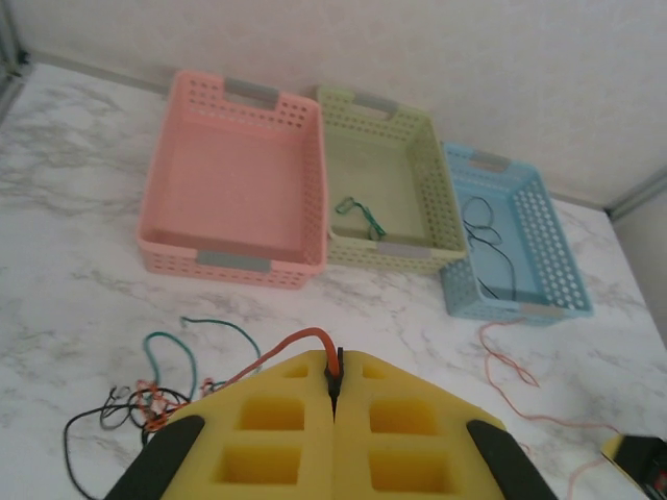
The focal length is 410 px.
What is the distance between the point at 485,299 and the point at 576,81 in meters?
0.41

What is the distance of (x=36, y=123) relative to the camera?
53.6 centimetres

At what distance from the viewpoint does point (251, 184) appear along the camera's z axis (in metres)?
0.60

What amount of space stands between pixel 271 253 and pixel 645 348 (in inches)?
26.96

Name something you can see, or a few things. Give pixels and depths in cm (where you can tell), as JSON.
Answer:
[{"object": "red-orange cable", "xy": [303, 333]}, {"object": "black cable", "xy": [482, 234]}, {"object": "small green cable", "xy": [365, 214]}, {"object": "pink basket", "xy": [224, 261], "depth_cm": 43.7}, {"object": "blue basket", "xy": [547, 251], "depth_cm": 68.3}, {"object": "green basket", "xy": [396, 251], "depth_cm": 52.5}]

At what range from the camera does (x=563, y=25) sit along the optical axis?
0.57m

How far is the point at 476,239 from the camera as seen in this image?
0.70 meters

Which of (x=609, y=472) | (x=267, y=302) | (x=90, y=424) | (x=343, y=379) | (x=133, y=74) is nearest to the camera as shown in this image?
(x=343, y=379)

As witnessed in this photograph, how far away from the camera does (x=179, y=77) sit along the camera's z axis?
1.817 ft

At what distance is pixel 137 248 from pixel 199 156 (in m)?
0.17

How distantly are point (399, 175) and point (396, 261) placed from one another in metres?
0.21

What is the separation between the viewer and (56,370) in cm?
40.4

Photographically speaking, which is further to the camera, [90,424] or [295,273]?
[295,273]

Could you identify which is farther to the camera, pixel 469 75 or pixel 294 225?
pixel 469 75

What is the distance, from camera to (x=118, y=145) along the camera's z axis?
562 mm

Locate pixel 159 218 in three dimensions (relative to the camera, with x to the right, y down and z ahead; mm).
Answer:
(-221, -40, 522)

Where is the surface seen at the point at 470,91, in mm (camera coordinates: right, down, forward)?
(230, -262, 669)

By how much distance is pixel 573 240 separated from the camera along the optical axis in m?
0.81
